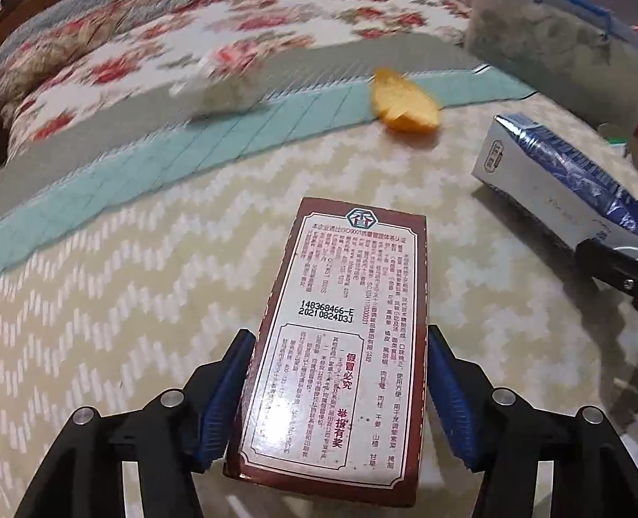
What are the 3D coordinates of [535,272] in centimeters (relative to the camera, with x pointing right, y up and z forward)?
(13.1, -0.8, 16.6)

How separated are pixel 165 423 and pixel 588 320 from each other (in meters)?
0.216

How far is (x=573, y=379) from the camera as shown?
0.413 feet

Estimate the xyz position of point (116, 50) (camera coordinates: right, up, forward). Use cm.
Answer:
(-63.5, 63.5, 70.1)

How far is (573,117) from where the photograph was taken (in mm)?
293

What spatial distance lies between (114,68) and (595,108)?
106.3 centimetres

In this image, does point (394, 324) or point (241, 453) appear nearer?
point (241, 453)

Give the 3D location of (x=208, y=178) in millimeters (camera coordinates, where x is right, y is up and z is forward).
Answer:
(-77, 56, 212)

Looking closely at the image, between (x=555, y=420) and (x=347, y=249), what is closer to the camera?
(x=555, y=420)

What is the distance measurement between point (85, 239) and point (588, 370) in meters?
0.323

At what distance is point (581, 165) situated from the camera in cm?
13.2

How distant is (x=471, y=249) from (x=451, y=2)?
48.48 inches

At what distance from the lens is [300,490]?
0.075m

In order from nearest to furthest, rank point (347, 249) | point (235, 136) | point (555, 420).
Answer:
point (555, 420), point (347, 249), point (235, 136)

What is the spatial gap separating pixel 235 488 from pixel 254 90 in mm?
289

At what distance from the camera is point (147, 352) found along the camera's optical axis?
139 millimetres

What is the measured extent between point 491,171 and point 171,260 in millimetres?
196

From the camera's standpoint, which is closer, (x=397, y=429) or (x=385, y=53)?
(x=397, y=429)

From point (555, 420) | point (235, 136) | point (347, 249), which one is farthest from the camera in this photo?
point (235, 136)

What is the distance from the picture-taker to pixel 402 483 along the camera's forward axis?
7.5 centimetres

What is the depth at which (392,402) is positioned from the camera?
9.2 cm

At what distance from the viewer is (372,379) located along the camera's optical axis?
0.097 meters

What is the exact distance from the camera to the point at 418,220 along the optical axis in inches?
5.55
